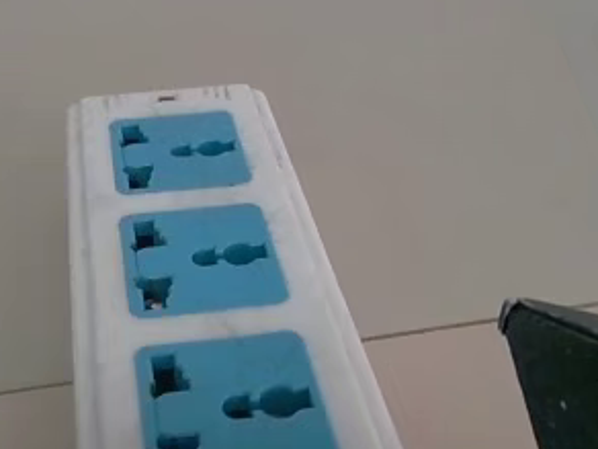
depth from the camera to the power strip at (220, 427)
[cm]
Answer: 12.9 cm
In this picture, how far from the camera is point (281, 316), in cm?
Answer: 15.1 cm
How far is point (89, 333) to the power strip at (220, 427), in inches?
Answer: 1.3 in
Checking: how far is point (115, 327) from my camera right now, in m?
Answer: 0.145 m
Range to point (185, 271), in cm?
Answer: 15.9 cm
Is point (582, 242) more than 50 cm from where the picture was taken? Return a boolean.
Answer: False
